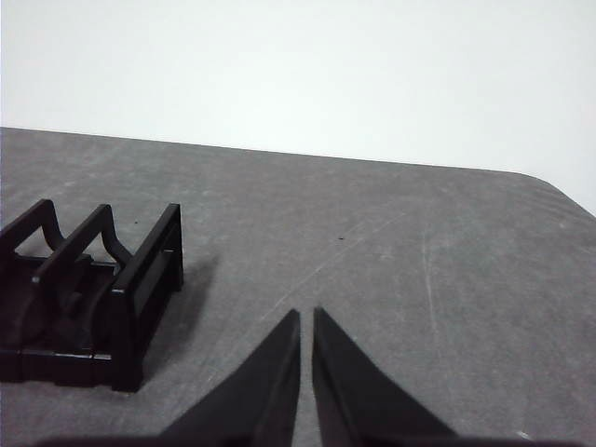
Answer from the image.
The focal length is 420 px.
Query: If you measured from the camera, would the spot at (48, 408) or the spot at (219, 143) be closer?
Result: the spot at (48, 408)
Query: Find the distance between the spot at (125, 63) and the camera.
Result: 0.669 m
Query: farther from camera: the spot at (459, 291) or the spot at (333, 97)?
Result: the spot at (333, 97)
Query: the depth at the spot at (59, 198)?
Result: 0.493 m
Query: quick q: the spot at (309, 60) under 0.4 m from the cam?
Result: no
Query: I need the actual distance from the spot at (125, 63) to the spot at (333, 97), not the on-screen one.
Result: 0.336 m
